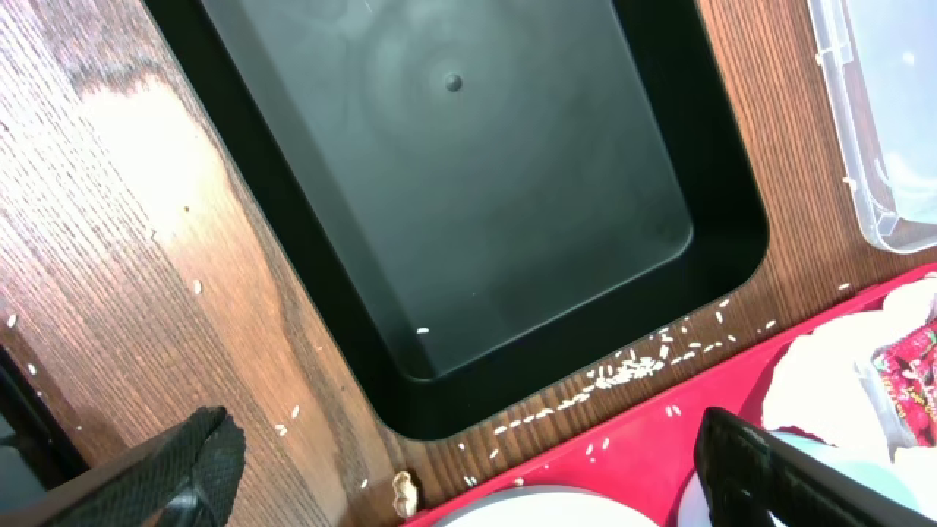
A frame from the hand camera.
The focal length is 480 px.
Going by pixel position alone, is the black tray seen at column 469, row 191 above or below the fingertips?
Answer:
above
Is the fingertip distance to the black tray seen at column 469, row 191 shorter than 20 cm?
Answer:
yep
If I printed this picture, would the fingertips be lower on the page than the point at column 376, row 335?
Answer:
yep
